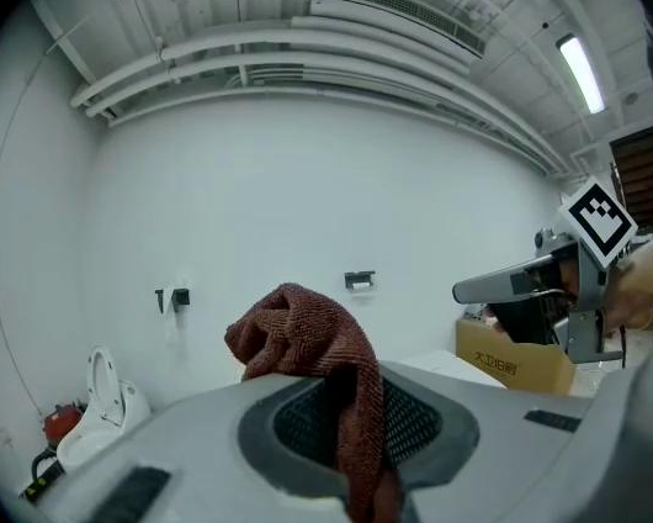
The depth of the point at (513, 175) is 158.7 cm.
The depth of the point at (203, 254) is 106.2 cm.
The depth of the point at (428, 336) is 121.9 cm.
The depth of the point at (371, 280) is 110.7 cm.
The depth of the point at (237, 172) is 113.1 cm.
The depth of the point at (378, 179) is 126.8 cm.
